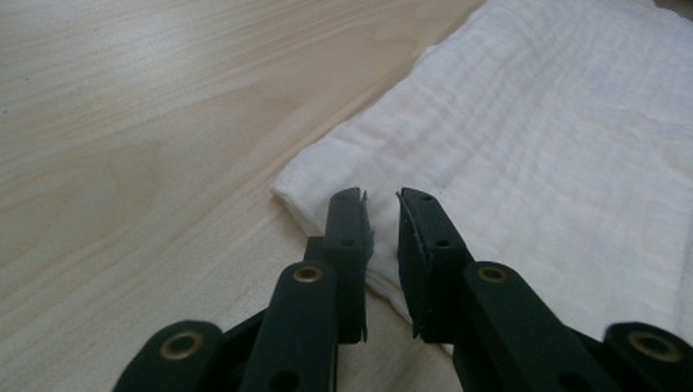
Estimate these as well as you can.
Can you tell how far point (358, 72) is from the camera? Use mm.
163 mm
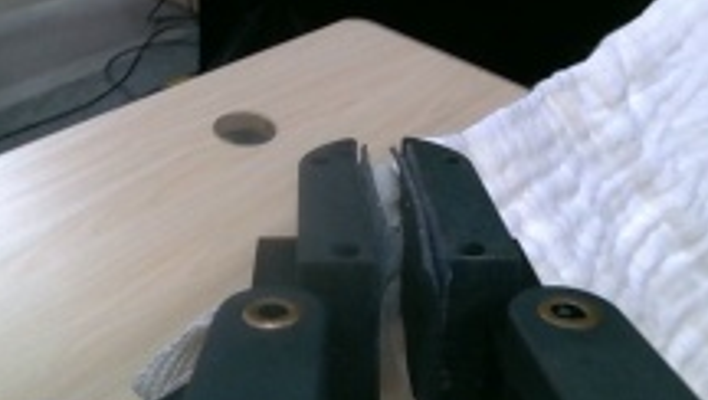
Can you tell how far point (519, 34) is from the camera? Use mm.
1231 mm
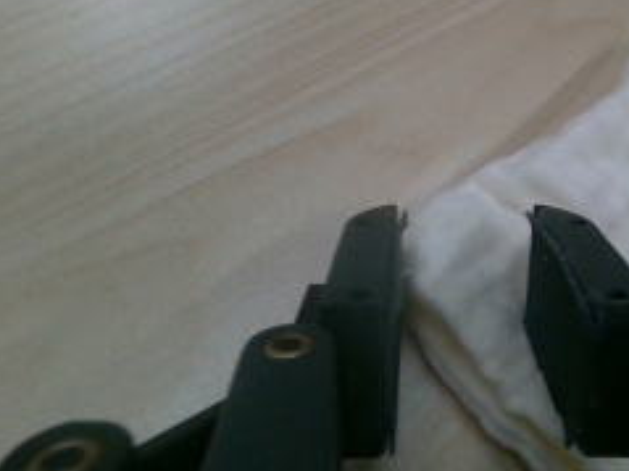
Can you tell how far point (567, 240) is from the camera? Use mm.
80 mm
